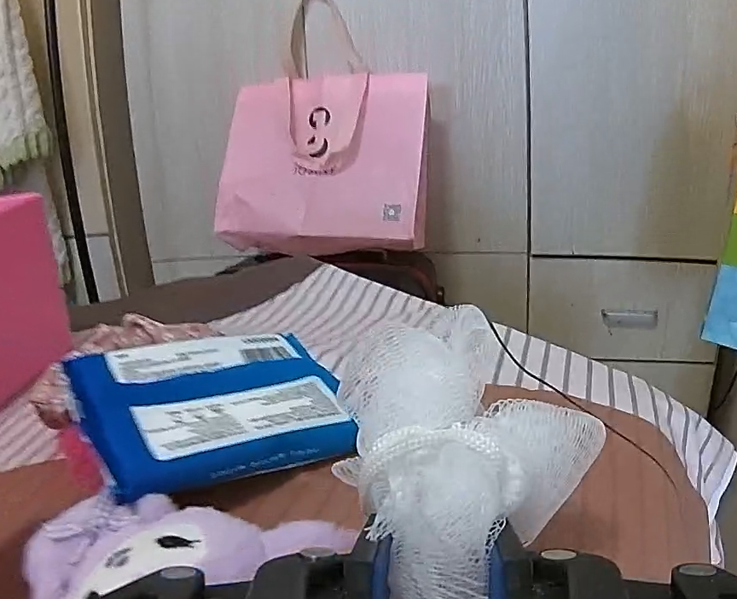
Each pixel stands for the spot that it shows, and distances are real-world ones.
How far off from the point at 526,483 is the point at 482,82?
91.8 centimetres

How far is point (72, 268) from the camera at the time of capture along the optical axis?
1.37 meters

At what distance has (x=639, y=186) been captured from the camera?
3.091 feet

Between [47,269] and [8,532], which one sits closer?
[8,532]

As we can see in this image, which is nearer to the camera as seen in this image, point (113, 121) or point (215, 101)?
point (215, 101)

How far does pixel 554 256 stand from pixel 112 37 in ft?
3.35

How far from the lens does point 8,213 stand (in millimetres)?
340

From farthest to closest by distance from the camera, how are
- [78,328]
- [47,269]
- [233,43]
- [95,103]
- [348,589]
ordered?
[95,103], [233,43], [78,328], [47,269], [348,589]

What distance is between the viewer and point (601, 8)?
861 millimetres

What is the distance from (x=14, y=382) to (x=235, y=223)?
2.053 ft

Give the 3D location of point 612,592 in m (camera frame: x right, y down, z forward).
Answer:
(0.033, 0.040, 0.076)

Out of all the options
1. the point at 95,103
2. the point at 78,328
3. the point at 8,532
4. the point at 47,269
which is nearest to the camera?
the point at 8,532

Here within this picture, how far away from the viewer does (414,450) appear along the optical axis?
0.408 feet

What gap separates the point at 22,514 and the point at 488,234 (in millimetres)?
882

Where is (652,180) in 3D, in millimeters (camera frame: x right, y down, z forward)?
(445, -201, 934)

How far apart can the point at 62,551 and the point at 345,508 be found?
0.360ft

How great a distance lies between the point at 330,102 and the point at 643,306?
60.9 centimetres

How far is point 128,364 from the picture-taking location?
0.26 meters

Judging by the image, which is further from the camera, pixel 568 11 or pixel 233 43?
pixel 233 43

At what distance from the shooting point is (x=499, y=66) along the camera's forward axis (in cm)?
92.9

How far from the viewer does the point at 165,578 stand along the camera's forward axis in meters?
0.09

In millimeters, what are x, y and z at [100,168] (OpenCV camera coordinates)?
(-576, -292, 1267)

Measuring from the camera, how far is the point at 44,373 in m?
0.37
